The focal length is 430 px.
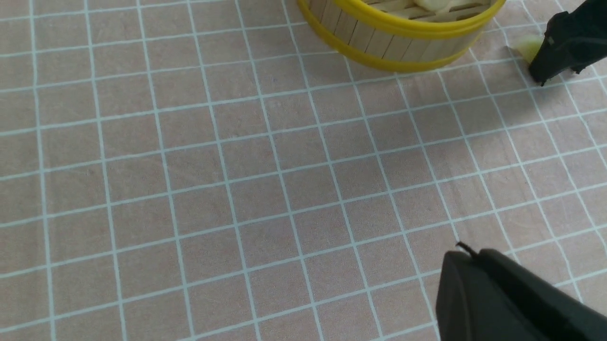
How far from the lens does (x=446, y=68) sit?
1.589 ft

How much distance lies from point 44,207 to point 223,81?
0.192 meters

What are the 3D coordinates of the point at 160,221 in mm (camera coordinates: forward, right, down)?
(364, -124, 39)

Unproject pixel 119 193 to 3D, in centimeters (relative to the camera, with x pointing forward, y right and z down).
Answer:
(36.6, -15.9, 1.5)

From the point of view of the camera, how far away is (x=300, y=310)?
357mm

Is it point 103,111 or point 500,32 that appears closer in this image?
point 103,111

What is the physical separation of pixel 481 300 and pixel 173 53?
0.403 m

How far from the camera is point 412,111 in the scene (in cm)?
45.3

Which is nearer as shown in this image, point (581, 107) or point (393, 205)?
point (393, 205)

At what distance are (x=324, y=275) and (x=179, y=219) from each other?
0.133 metres

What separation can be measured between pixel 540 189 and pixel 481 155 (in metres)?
0.069

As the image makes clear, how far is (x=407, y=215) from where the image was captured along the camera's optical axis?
0.407 meters

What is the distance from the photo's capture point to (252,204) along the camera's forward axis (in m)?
0.383

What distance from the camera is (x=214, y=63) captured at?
430 mm

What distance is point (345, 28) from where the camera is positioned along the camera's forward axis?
0.426 metres

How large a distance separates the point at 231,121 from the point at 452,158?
22.7 cm

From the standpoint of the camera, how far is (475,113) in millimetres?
469

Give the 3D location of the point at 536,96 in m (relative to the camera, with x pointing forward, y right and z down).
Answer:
(0.494, 0.263, -0.091)

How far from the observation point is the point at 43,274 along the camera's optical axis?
333 mm

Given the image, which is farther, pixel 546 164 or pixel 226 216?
pixel 546 164

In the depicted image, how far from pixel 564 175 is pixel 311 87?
0.935ft
